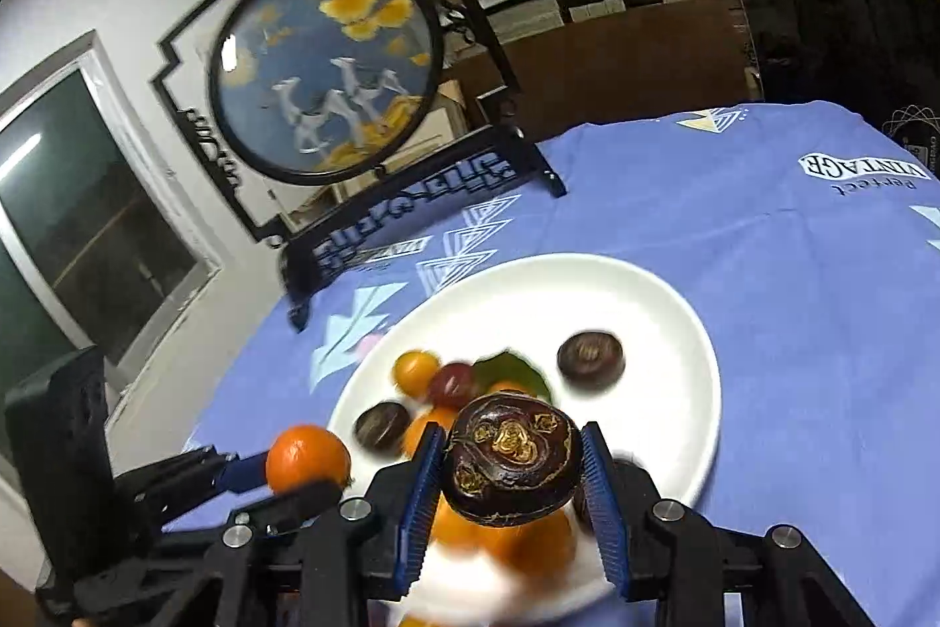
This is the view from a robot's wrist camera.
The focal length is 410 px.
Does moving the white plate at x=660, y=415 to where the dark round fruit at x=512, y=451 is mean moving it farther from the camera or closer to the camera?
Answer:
Closer
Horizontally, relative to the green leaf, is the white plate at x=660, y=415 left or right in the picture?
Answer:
Right
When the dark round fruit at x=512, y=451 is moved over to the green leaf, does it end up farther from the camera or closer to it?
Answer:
Farther
